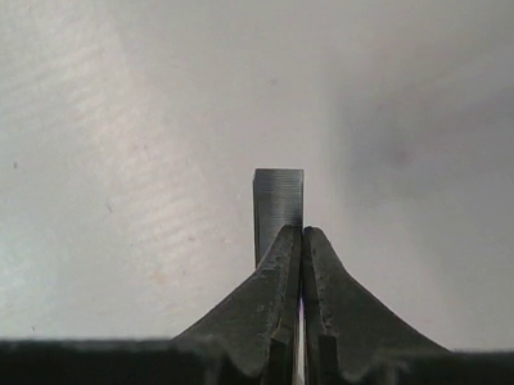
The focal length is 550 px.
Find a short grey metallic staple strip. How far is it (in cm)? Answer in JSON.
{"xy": [276, 182], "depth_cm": 14.8}
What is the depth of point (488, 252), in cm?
18.4
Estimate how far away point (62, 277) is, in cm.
20.5
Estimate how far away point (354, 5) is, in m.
0.158
